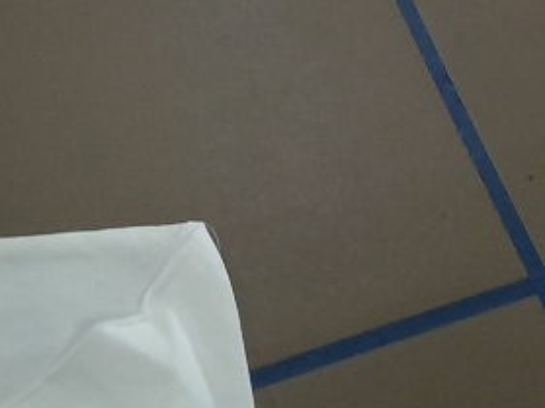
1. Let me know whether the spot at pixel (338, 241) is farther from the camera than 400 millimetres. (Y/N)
Y
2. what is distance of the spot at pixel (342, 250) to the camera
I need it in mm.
Around 471 millimetres
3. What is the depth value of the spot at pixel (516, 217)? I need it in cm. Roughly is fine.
Around 48 centimetres
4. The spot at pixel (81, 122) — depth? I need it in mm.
Around 504 millimetres
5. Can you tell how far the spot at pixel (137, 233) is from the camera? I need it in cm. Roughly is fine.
Around 47 centimetres
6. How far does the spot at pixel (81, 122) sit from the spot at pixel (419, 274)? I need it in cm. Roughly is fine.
Around 20 centimetres
